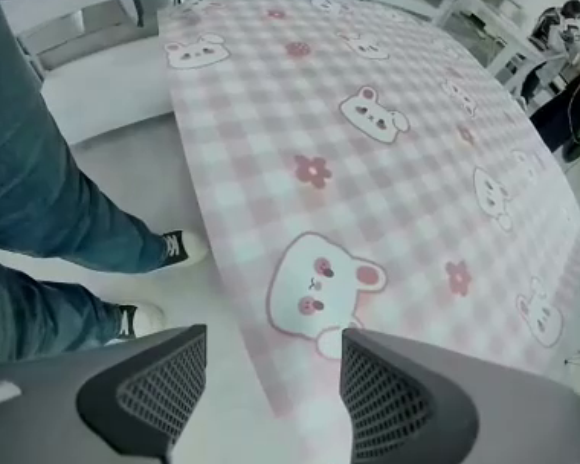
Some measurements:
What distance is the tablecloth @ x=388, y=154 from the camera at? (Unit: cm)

About 22.1 cm from the camera.

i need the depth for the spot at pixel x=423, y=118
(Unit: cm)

Approximately 26.0 cm.

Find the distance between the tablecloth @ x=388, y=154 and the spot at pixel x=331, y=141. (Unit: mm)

Around 63 mm.

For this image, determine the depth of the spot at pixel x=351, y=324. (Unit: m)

The depth is 0.154 m.

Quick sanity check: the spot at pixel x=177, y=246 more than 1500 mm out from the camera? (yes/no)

No.

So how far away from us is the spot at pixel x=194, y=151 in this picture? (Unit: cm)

Somewhere near 17.0 cm.

